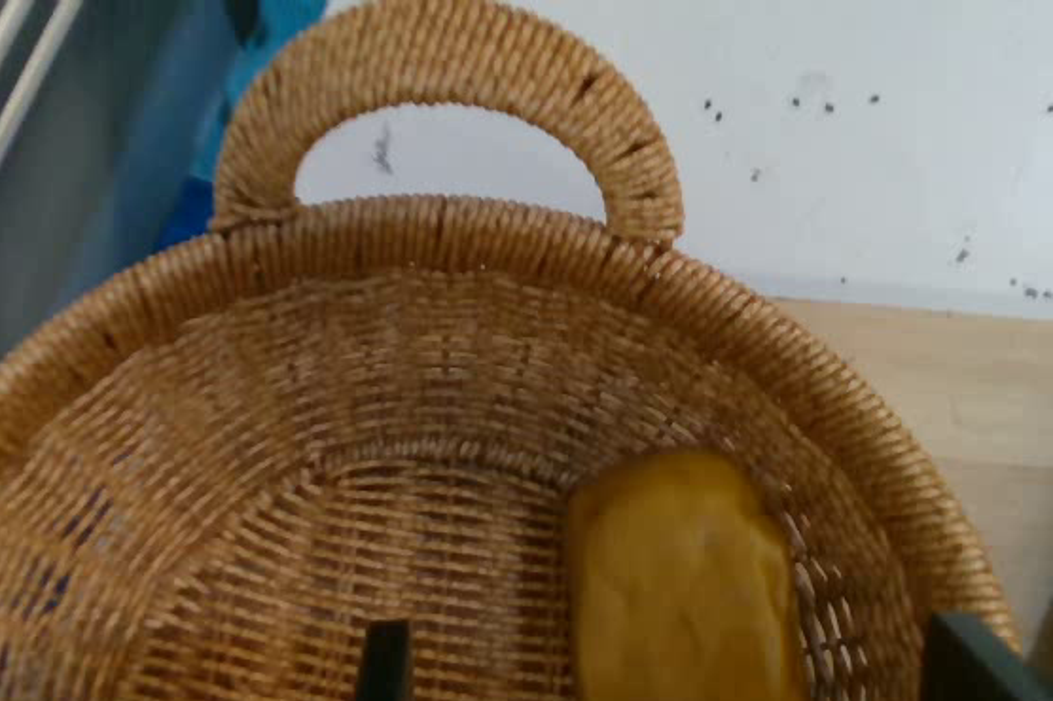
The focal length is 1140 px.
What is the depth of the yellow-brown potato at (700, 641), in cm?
26.1
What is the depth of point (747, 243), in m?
0.373
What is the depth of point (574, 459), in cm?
32.4
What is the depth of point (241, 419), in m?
0.322
